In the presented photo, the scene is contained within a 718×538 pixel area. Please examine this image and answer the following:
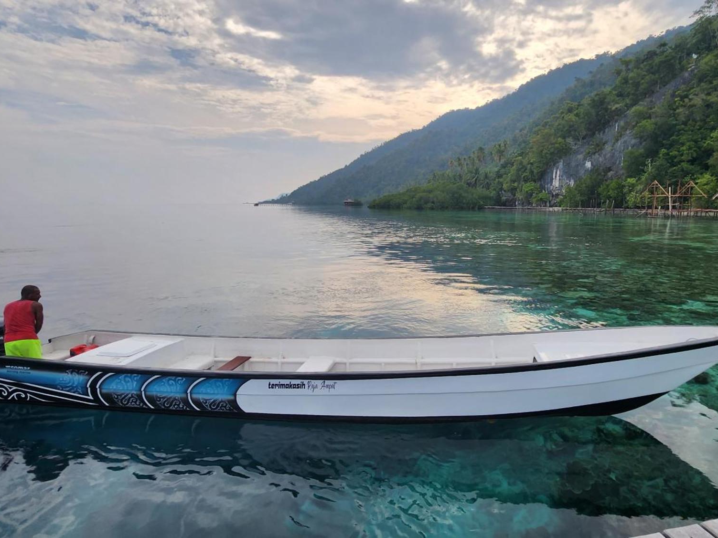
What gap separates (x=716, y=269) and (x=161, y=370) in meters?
26.6

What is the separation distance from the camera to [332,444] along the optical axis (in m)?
7.26

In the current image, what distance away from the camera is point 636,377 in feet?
20.2

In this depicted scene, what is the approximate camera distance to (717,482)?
5.44 metres

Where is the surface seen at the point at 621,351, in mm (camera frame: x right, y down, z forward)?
(4623, 1445, 6762)

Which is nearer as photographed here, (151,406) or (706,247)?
(151,406)

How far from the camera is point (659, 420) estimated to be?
713 centimetres

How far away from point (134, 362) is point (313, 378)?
3759mm

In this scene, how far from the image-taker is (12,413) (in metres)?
9.18

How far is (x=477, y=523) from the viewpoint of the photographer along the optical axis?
524 cm

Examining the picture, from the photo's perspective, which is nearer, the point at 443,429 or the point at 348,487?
the point at 348,487

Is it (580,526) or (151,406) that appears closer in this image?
(580,526)

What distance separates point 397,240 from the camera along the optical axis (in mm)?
43890

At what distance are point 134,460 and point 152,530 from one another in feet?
6.24

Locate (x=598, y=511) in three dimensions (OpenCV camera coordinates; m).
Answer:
(3.21, 3.24, 5.18)

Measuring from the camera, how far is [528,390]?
21.0ft

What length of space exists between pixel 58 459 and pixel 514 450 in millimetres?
7604

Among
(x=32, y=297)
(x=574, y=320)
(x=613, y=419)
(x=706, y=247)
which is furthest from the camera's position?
(x=706, y=247)

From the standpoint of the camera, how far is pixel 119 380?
25.6ft

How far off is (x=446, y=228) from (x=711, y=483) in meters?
54.9

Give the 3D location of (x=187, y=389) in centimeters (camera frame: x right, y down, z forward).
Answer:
(-288, 207, 745)

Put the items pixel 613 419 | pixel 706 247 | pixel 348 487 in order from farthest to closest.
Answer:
pixel 706 247, pixel 613 419, pixel 348 487

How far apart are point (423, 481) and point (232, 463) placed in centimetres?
314
